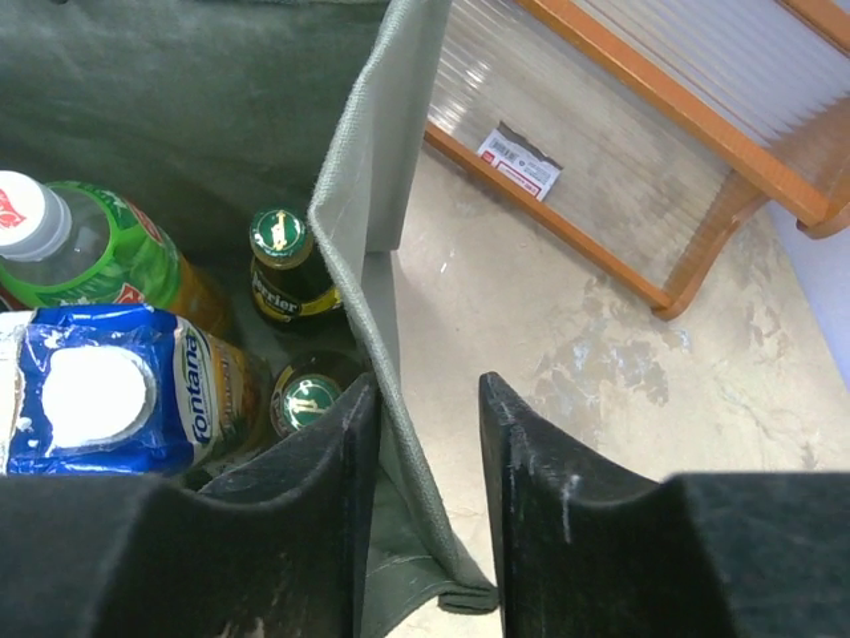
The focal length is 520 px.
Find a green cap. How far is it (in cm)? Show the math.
Pixel: (282, 238)
Edges: (281, 209), (281, 267)
Apparent span = 267 - 209 = 58 px
Actual span ≈ 2.6 cm
Distance from the camera = focal length × actual span / apparent span = 520 × 2.6 / 58 = 23.3 cm
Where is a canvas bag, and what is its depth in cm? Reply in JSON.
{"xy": [210, 109], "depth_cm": 22.1}
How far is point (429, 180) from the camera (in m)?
0.450
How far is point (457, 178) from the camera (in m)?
0.455
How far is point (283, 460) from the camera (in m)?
0.085
